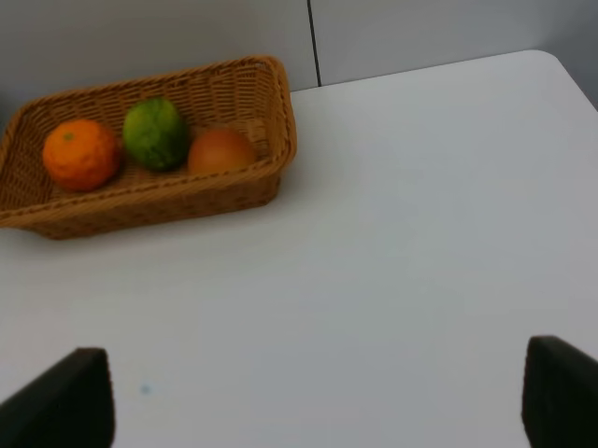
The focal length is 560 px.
How distant is the tan basket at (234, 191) from the gripper fingertips? I need it in mm. Roughly is fine. 406
